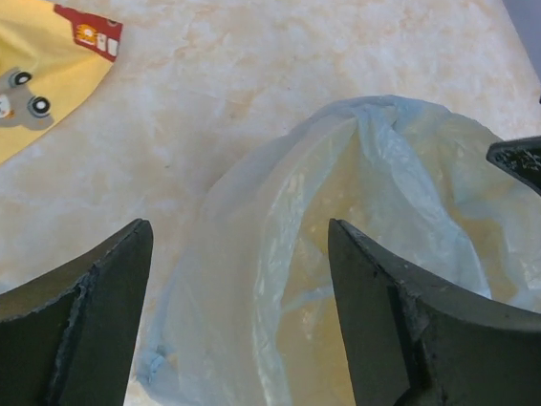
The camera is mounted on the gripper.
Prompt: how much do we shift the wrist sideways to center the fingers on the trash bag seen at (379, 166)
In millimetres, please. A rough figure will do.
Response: Close to 81 mm to the right.

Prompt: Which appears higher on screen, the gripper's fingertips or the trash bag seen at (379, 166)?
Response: The trash bag seen at (379, 166) is higher in the image.

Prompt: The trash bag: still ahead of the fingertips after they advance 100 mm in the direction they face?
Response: nope

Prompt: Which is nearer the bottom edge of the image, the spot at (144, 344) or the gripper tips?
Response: The spot at (144, 344) is closer to the bottom edge than the gripper tips.

